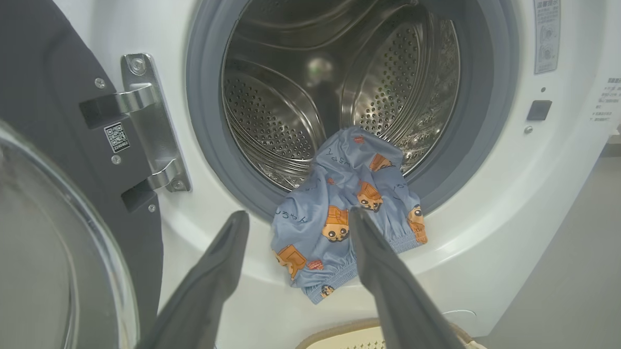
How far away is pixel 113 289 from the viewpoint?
11.5 cm

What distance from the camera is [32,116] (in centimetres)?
13.6

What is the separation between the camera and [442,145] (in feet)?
1.150

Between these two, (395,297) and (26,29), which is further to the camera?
(26,29)

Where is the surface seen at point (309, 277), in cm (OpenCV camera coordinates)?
(-0.2, 12.8, 31.3)

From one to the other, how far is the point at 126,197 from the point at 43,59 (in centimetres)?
11.0

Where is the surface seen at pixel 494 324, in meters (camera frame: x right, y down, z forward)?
(0.338, 0.276, 0.452)

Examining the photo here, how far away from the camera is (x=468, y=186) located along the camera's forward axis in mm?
316

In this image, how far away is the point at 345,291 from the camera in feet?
1.185

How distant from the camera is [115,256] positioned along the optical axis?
11.2 cm

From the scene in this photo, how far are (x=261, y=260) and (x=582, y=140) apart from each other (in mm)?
401

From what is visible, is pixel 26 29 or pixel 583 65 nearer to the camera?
pixel 26 29

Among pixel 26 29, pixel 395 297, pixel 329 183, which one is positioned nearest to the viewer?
pixel 395 297

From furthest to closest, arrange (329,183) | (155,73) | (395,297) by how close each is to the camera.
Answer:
(329,183)
(155,73)
(395,297)

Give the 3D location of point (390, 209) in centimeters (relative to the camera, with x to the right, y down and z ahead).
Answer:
(9.8, 4.5, 31.8)

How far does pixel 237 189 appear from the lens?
0.288m

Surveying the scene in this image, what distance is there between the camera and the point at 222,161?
0.269 m

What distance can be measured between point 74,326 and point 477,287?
0.478 meters

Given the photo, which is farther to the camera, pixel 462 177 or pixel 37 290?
pixel 462 177

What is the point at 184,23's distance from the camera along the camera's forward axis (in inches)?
8.29

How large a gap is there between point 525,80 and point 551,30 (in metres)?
0.047

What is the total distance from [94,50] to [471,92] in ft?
1.213

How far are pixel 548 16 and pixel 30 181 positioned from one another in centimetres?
38.4
